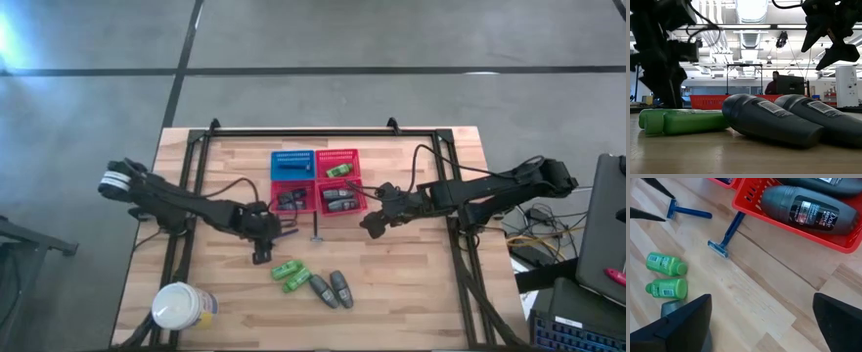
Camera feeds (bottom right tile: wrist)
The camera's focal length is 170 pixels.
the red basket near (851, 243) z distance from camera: 16.1 centimetres
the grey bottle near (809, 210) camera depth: 19.1 centimetres
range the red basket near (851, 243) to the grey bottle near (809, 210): 5.9 centimetres
